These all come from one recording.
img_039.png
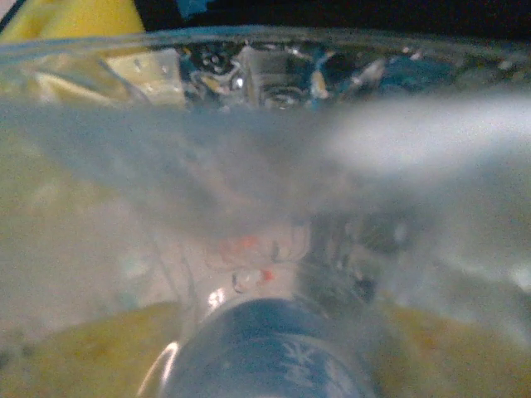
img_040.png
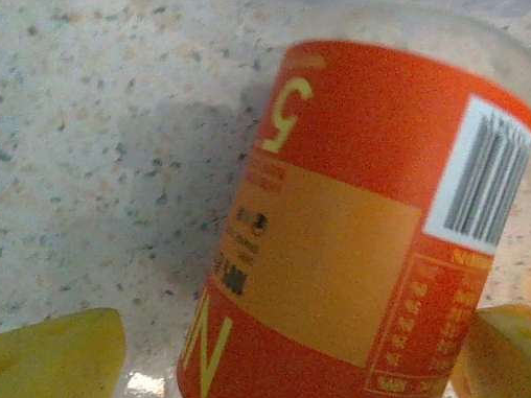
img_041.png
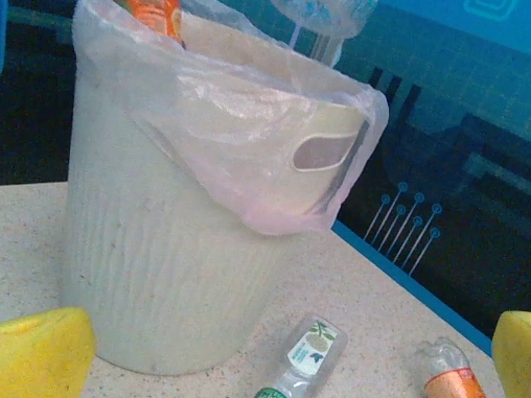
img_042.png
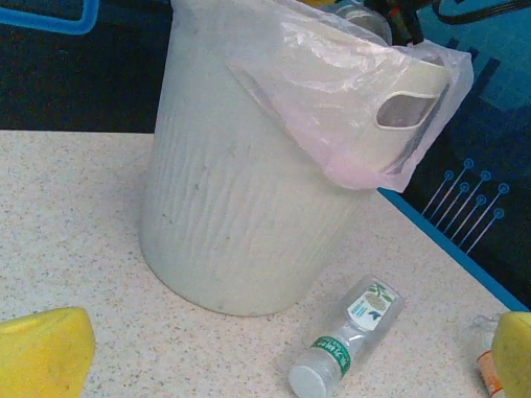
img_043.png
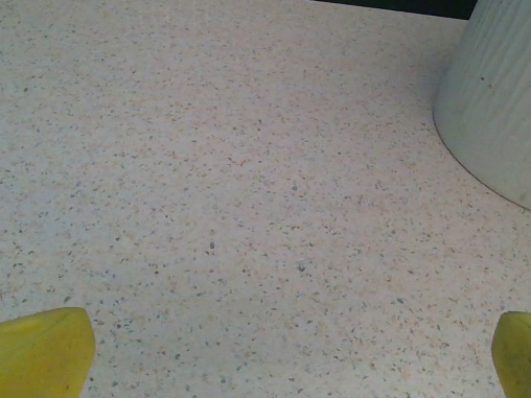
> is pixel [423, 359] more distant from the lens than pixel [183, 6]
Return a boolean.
False
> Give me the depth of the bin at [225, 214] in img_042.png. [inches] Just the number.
13.7
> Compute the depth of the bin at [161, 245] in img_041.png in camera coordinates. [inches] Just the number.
12.4
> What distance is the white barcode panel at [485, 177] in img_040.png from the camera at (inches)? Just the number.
2.9
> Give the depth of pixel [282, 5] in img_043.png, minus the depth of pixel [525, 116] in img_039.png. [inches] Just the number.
10.4
